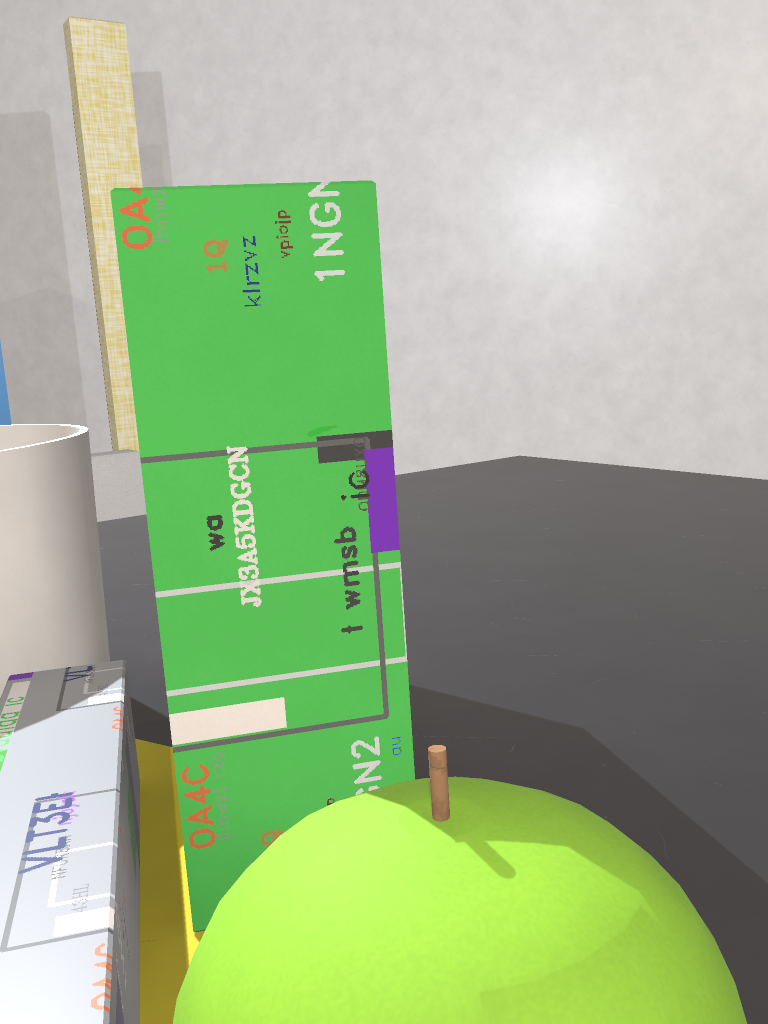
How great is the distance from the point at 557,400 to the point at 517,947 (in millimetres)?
2694

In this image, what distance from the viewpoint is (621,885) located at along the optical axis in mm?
128

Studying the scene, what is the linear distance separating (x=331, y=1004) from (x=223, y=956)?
2.1cm

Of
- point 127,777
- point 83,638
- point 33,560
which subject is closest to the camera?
point 127,777

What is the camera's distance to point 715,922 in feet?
0.773

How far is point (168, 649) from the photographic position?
0.231 metres

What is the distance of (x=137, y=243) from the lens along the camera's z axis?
0.706 feet

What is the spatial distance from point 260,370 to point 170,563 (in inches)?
1.95

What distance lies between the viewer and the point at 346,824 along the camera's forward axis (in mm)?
140

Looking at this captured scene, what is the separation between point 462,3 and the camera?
262.0 cm

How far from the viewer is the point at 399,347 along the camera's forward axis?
2.851m

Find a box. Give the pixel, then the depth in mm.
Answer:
(267, 504), 231 mm

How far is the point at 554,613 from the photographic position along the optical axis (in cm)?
49.8

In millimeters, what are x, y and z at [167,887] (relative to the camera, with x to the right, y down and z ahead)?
(-59, 102, 266)

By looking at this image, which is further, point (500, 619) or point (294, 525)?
point (500, 619)

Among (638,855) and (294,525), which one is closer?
(638,855)

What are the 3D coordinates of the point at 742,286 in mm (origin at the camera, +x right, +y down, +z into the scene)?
(936, -589, 2545)

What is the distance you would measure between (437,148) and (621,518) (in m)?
2.230
